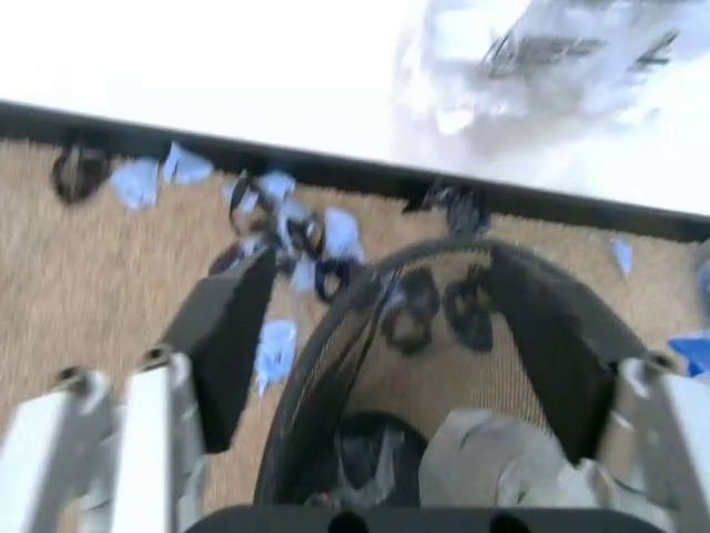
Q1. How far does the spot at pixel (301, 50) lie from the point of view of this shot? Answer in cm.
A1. 37.6 cm

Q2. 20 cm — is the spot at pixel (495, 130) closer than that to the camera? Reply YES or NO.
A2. NO

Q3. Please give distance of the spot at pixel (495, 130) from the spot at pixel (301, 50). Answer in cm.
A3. 25.7 cm

